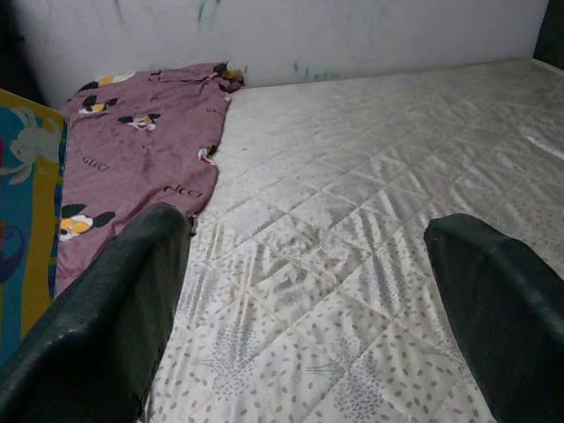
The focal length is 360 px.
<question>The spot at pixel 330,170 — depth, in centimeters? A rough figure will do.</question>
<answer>81 centimeters</answer>
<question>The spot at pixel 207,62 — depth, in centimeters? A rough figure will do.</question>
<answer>131 centimeters</answer>
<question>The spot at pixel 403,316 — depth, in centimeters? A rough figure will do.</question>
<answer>49 centimeters</answer>
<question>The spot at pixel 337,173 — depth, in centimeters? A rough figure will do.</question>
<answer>80 centimeters</answer>
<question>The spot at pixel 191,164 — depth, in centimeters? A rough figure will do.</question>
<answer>85 centimeters</answer>
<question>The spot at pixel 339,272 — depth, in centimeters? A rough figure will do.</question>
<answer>57 centimeters</answer>
